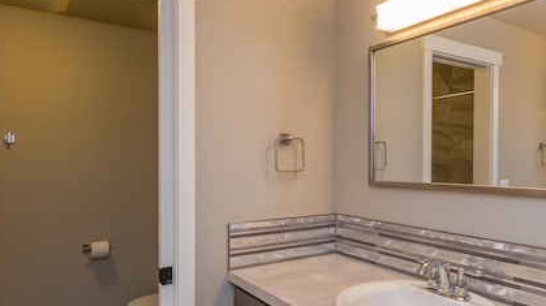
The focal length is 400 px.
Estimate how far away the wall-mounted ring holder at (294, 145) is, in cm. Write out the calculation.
Edges: (289, 133), (289, 173)
Actual span ≈ 18.6 cm
Span in pixels = 173 - 133 = 40 px
Depth = focal length · actual span / span in pixels = 400 · 18.6 / 40 = 186.0 cm
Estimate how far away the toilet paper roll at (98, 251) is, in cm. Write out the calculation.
Edges: (82, 252), (111, 248)
Actual span ≈ 19.8 cm
Span in pixels = √((111 - 82)² + (252 - 248)²) = 29 px
Depth = focal length · actual span / span in pixels = 400 · 19.8 / 29 = 273.1 cm
